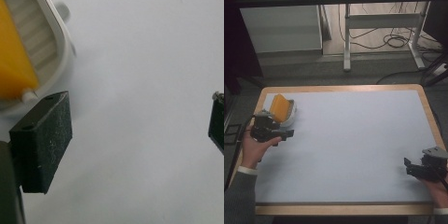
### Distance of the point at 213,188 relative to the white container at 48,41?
approx. 0.193 m

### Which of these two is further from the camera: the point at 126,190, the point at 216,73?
the point at 216,73

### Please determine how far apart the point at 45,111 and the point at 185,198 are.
approx. 0.146 m

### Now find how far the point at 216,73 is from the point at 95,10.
approx. 0.167 m

